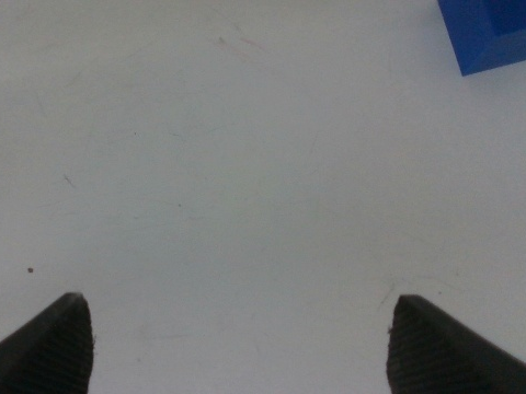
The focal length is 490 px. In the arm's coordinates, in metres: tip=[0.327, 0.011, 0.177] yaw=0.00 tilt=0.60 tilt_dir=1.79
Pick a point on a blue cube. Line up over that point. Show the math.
Blue cube: pixel (504, 34)
Going straight down, the gripper lands at: (267, 324)
Gap right in the picture ~ 0.119 m
Gap up in the picture ~ 0.136 m
Picture right, in the arm's axes = (cos(yaw), sin(yaw)) = (cos(0.00), sin(0.00)) = (1.000, 0.000)
Picture up, in the arm's axes = (-sin(yaw), cos(yaw)) = (0.000, 1.000)
Move = gap right * picture right + gap up * picture up = 0.119 * (1.000, 0.000) + 0.136 * (0.000, 1.000) = (0.119, 0.136) m
Target = tip + move = (0.327, 0.011) + (0.119, 0.136) = (0.446, 0.147) m
Length of the move = sqrt(0.119**2 + 0.136**2) = 0.181 m
Already lined up (within 0.02 m)? 0.181 >= 0.02, so no
